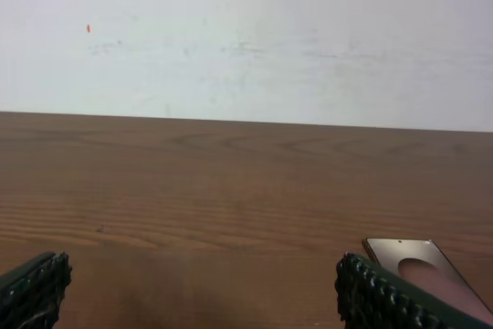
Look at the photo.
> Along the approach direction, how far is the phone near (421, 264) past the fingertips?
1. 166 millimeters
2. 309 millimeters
1
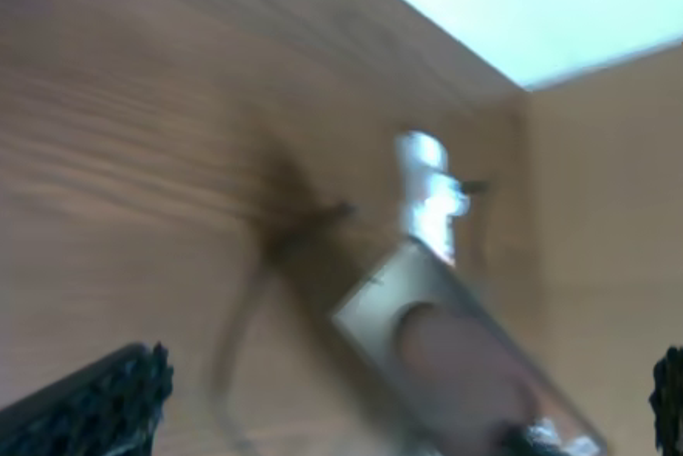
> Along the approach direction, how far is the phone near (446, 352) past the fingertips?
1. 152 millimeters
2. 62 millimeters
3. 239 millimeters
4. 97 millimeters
1
